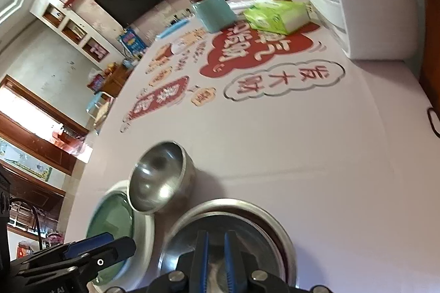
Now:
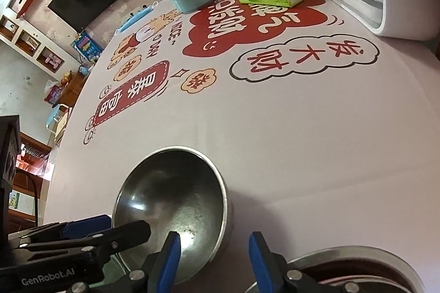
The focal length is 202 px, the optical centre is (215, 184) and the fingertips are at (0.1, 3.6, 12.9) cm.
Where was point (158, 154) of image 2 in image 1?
[161, 143]
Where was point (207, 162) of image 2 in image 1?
[182, 151]
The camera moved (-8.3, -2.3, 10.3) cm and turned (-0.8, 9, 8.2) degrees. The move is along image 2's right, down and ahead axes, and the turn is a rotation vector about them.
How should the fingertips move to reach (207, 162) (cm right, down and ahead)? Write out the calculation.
Match in image 1: (182, 151)
Lens distortion: small
Without the rotation = (182, 151) rotated by (0.8, -9, -8.2) degrees = (143, 154)
Disparity in x = 143 - 207 = -64 px
Pixels from centre = 143 - 215 = -72 px
Depth = (focal length × move right - pixels from centre × move ahead) / disparity = (202 × (-8.3) - (-72) × 10.3) / (-64) = (-1676.6 - (-741.6)) / (-64) = -935 / (-64) = 14.6 cm
Right of the camera = (x - centre x) × depth / focal length = (207 - 215) × 14.6 / 202 = -0.6 cm
Down from the camera = (y - centre y) × depth / focal length = (162 - 184) × 14.6 / 202 = -1.6 cm
From the fingertips = (right, down, depth) - fingertips = (-0.6, -1.6, 14.6) - (0.1, 3.6, 12.9) = (-0.7, -5.2, 1.7) cm
Between the fingers? no
